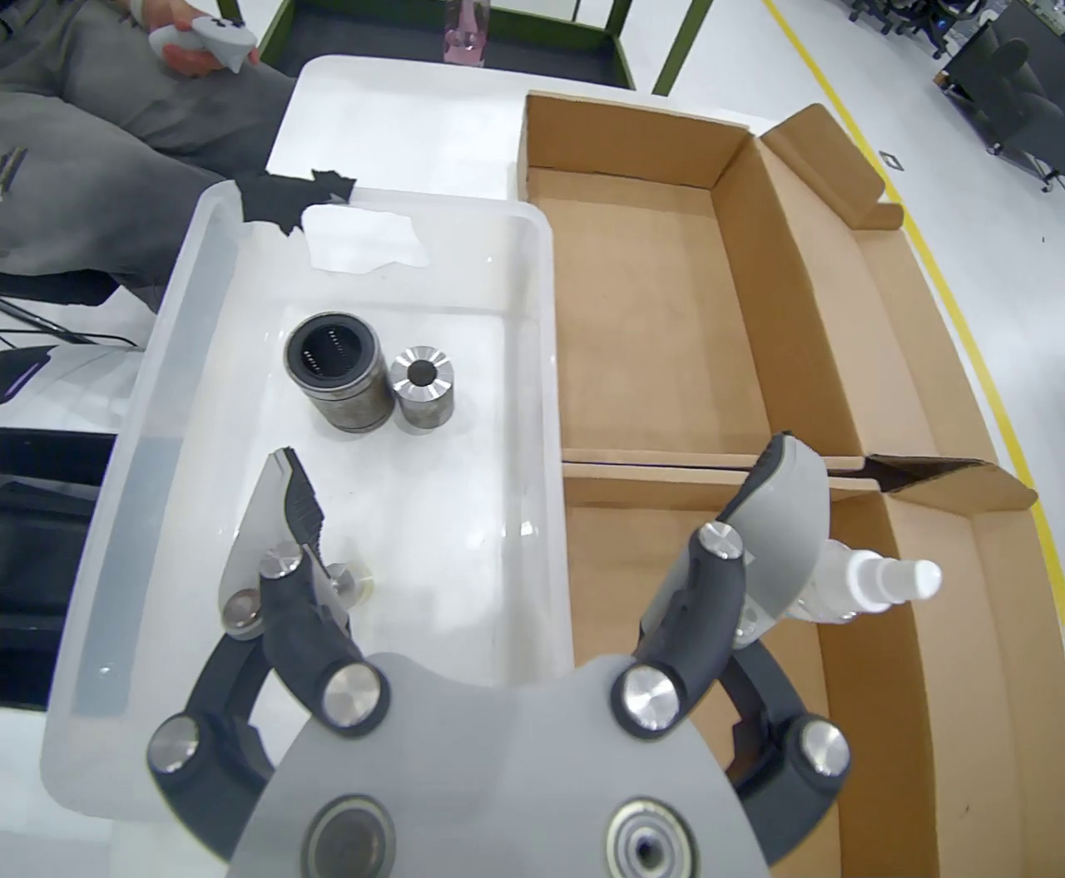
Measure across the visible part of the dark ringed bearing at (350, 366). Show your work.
Actual size ≈ 4.9 cm
Endpoints: (309, 400), (380, 343)
Apparent size = √((380 - 309)² + (400 - 343)²) = 91 px
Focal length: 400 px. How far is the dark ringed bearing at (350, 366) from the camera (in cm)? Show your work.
Depth = focal length × actual size / apparent size = 400 × 4.9 / 91 = 21.5 cm
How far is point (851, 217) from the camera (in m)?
0.427
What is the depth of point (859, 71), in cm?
210.4
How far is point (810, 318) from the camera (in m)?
0.287
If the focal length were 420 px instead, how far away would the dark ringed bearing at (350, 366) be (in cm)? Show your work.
Depth = focal length × actual size / apparent size = 420 × 4.9 / 91 = 22.6 cm
